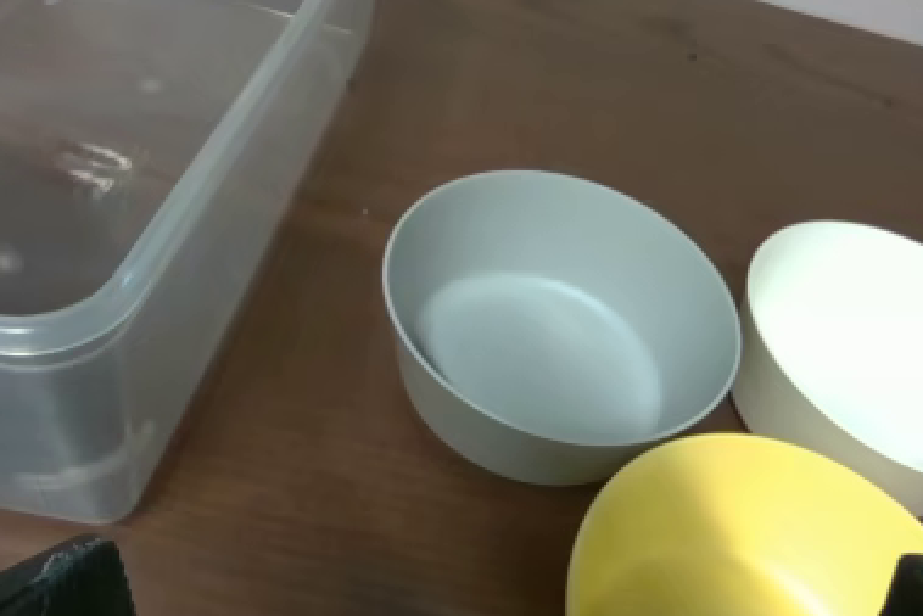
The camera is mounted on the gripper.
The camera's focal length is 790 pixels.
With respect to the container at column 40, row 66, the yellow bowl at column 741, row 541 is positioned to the right in the frame.
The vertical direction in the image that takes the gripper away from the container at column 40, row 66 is down.
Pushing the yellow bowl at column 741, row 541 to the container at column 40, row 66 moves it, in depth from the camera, farther
